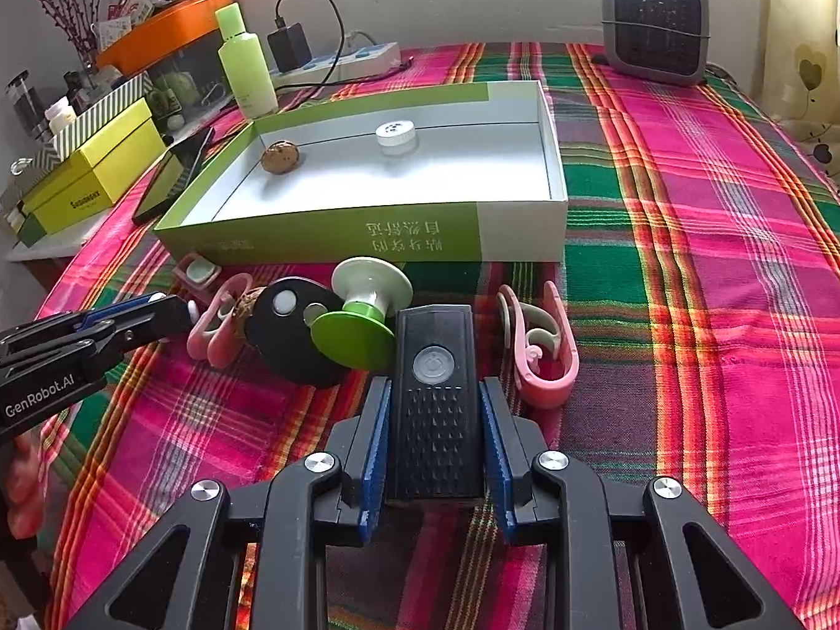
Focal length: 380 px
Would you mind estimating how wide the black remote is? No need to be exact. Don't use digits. twenty-seven millimetres
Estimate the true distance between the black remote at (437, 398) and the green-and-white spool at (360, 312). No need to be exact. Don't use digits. forty-five millimetres
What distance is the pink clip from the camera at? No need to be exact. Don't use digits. one hundred twenty-five millimetres
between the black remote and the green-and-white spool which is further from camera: the green-and-white spool
